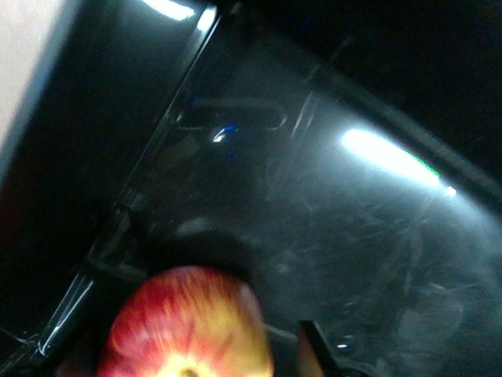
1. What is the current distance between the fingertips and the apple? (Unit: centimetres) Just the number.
4.1
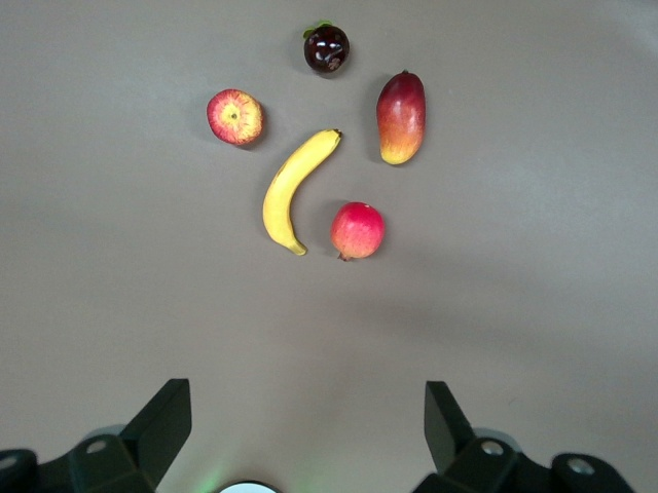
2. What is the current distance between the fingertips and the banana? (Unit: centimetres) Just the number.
44.6
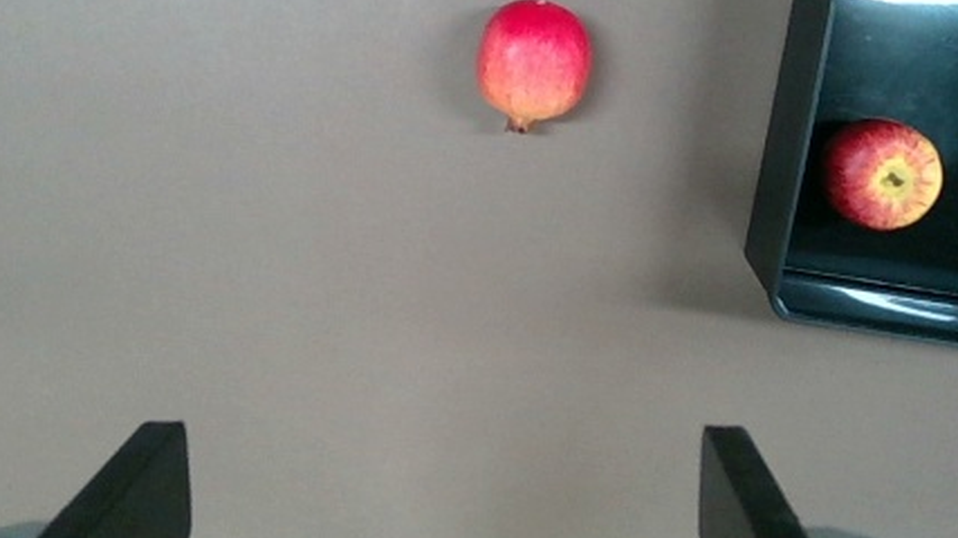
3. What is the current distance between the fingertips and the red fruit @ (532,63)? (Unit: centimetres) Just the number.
39.6
